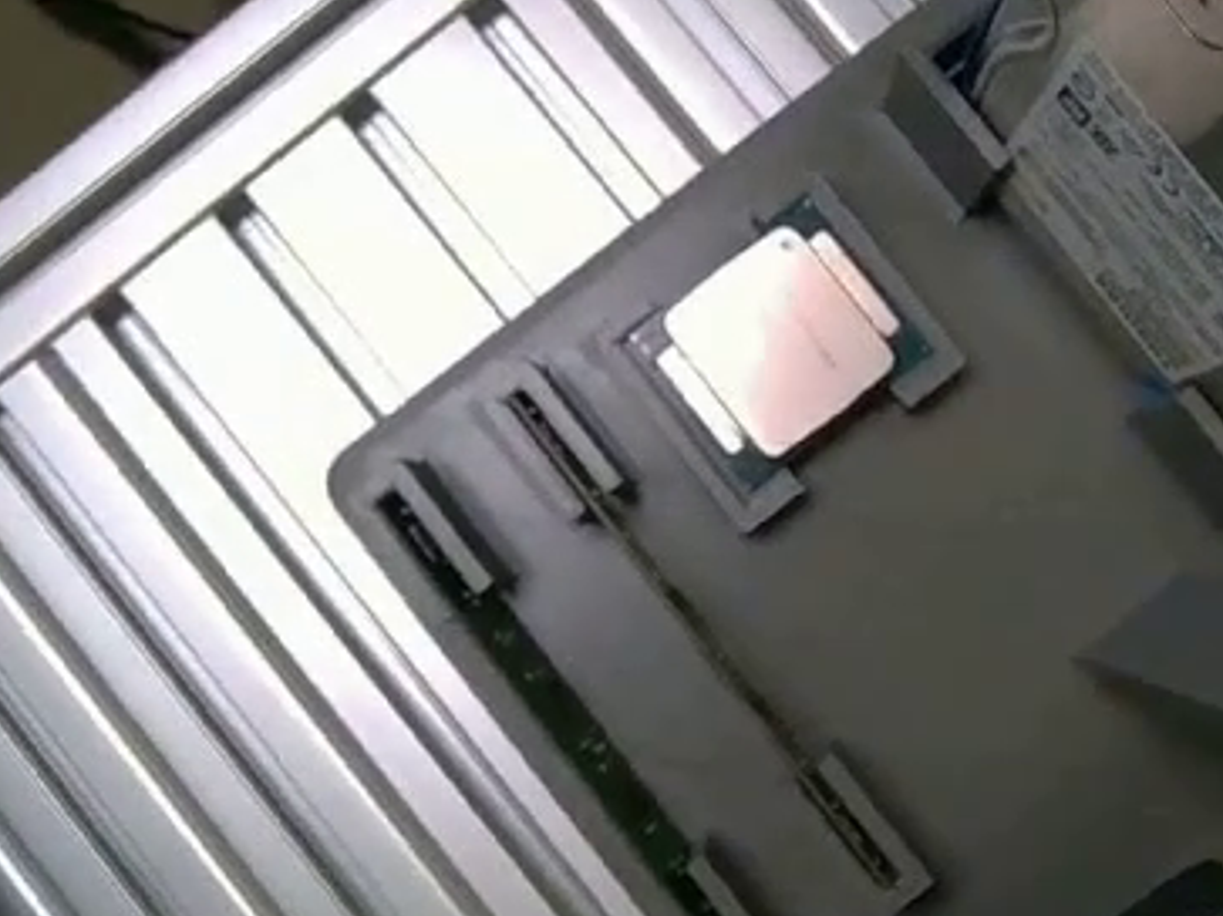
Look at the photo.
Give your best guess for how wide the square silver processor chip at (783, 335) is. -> Something like 1.9 in.
